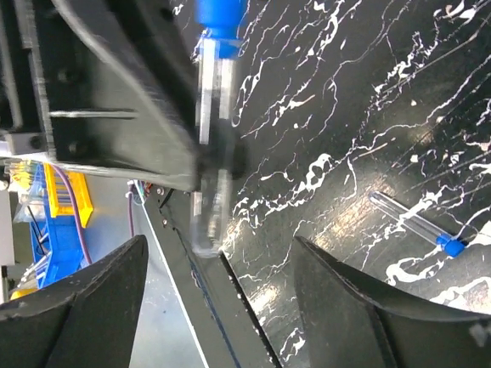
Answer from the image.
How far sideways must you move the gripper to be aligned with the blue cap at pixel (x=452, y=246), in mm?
right 179 millimeters

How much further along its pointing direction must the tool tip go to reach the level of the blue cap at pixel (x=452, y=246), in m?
0.052 meters

